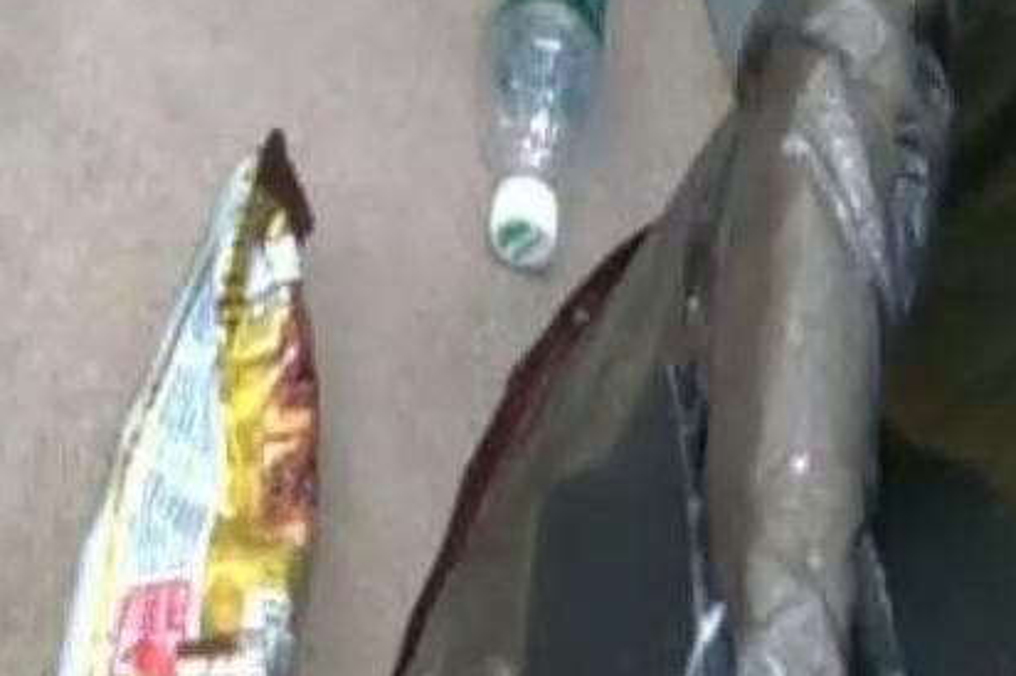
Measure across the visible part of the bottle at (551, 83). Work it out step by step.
Actual size ≈ 5.3 cm
Opposite edges: (489, 71), (593, 92)
Size in pixels = sqrt((593 - 489)^2 + (92 - 71)^2) = 106 px
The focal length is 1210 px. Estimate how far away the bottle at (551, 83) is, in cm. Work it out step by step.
Distance = focal length * actual size / size in pixels = 1210 * 5.3 / 106 = 60.5 cm
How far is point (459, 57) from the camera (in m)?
0.62
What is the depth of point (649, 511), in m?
0.12
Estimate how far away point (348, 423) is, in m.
0.49
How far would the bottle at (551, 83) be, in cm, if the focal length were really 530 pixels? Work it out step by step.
Distance = focal length * actual size / size in pixels = 530 * 5.3 / 106 = 26.5 cm
